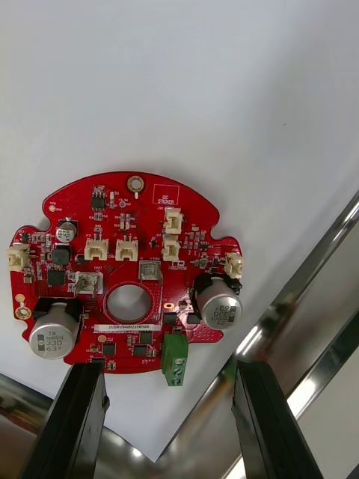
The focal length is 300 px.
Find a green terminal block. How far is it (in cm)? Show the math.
Pixel: (175, 353)
Edge pixels: (171, 385), (177, 334)
Size in pixels = √((177 − 171)² + (385 − 334)²) = 51 px
True size ≈ 2.0 cm
Distance = focal length × true size ÷ size in pixels = 300 × 2.0 ÷ 51 = 11.8 cm
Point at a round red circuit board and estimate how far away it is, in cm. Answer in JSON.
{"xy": [138, 210], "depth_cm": 10.9}
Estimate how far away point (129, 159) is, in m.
0.12
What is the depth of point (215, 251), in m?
0.12
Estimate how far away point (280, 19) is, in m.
0.12
